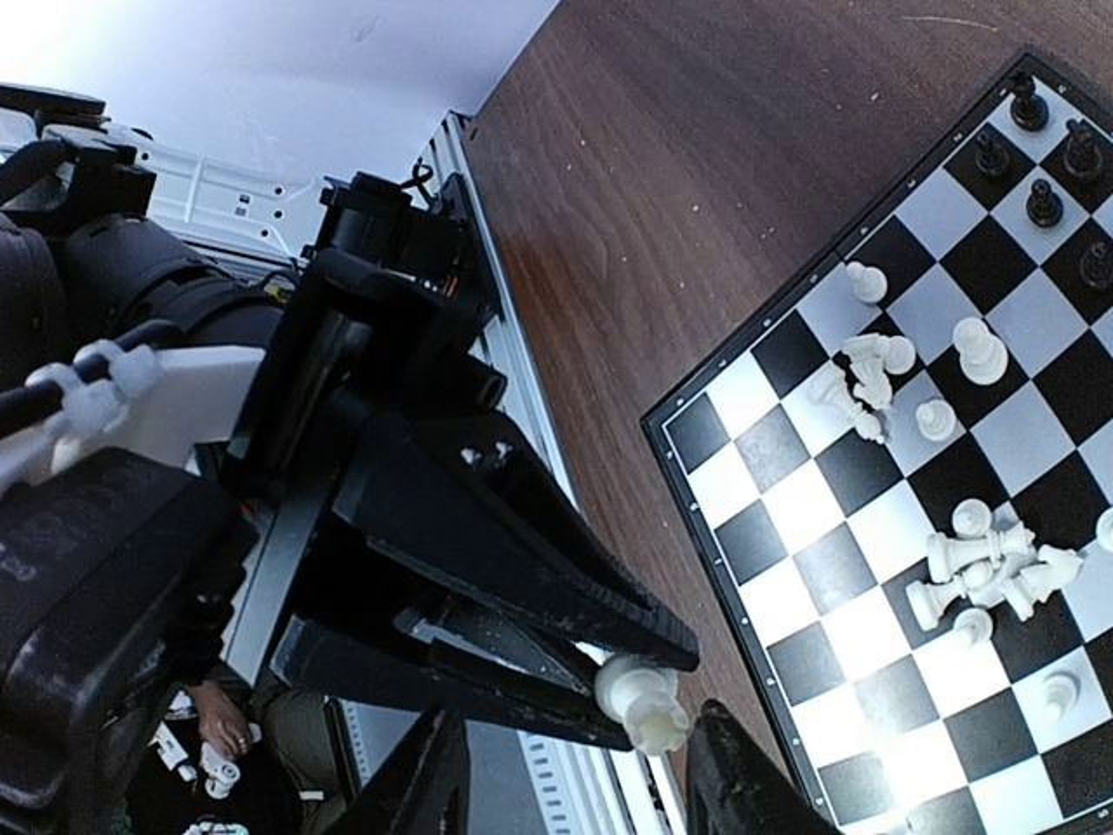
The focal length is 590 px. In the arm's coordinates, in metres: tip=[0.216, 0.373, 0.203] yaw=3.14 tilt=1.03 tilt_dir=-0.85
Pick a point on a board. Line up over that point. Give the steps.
Board: at (910, 731)
Going straight down, the gripper lands at: (894, 622)
Offset right in the picture ≈ 0.007 m
Offset up in the picture ≈ -0.046 m
Picture right, in the arm's axes = (cos(yaw), sin(yaw)) = (cos(3.14), sin(3.14)) = (-1.000, 0.002)
Picture up, in the arm's axes = (-sin(yaw), cos(yaw)) = (-0.002, -1.000)
Move = offset right × picture right + offset up × picture up = 0.007 × (-1.000, 0.002) + (-0.046) × (-0.002, -1.000) = (-0.007, 0.046) m
Target = tip + move = (0.216, 0.373) + (-0.007, 0.046) = (0.209, 0.419) m
Length of the move = √((-0.007)² + 0.046²) = 0.047 m
Lined up already (within 0.02 m)? 0.047 ≥ 0.02, so no
